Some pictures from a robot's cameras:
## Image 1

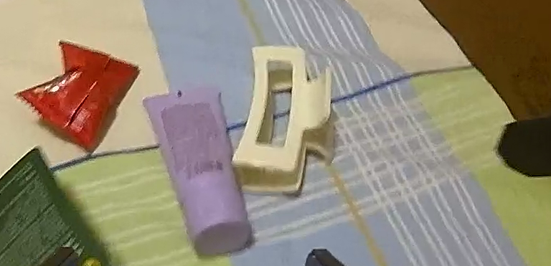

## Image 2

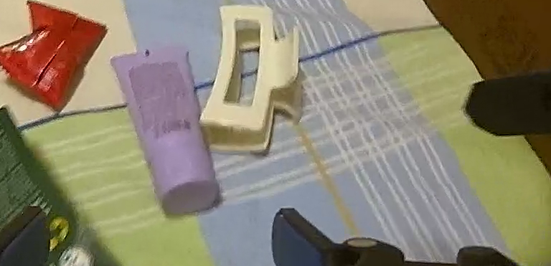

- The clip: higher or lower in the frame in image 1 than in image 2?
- lower
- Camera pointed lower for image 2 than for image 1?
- yes
